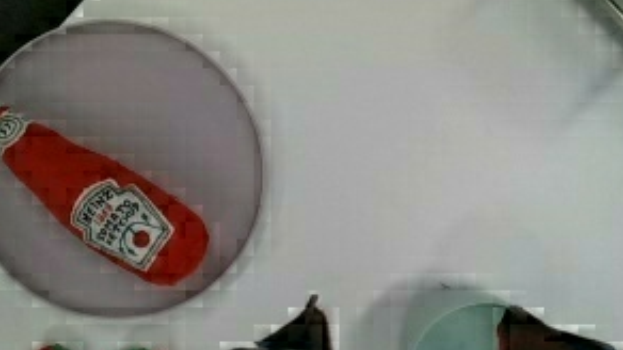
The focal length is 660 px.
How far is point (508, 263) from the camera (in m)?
0.583
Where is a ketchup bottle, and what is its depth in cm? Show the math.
Location: (131, 220)
Endpoints: (63, 222), (103, 156)
Apparent size = √((103 - 63)² + (222 - 156)²) = 77 px
Actual size ≈ 5.8 cm
Depth = focal length × actual size / apparent size = 660 × 5.8 / 77 = 49.7 cm
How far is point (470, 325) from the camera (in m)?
0.583
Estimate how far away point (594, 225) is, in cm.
58.3
